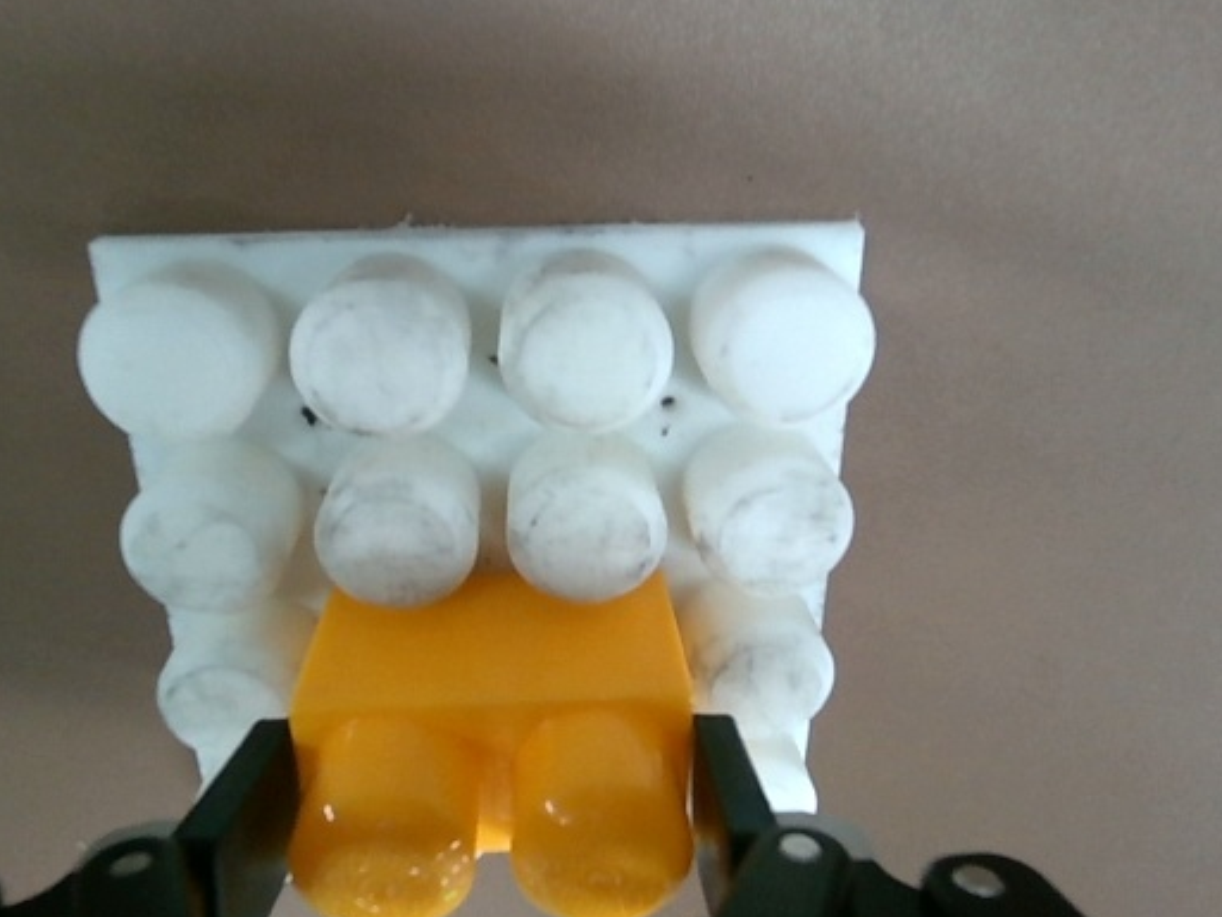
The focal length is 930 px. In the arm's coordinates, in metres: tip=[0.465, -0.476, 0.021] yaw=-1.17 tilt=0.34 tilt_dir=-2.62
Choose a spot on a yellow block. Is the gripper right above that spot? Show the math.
Yellow block: pixel (494, 741)
Where the gripper would land: (497, 754)
Gap right in the image ≈ 0.001 m
Gap up in the image ≈ 0.018 m
Image right, in the arm's axes = (cos(yaw), sin(yaw)) = (cos(-1.17), sin(-1.17)) = (0.390, -0.921)
Image up, in the arm's axes = (-sin(yaw), cos(yaw)) = (0.921, 0.390)
Move = gap right · image right + gap up · image up = 0.001 · (0.390, -0.921) + 0.018 · (0.921, 0.390) = (0.017, 0.006) m
New position = tip + move = (0.465, -0.476) + (0.017, 0.006) = (0.482, -0.470) m
Length of the move = √(0.017² + 0.006²) = 0.018 m
Lined up (within 0.02 m)? 0.018 < 0.02, so yes
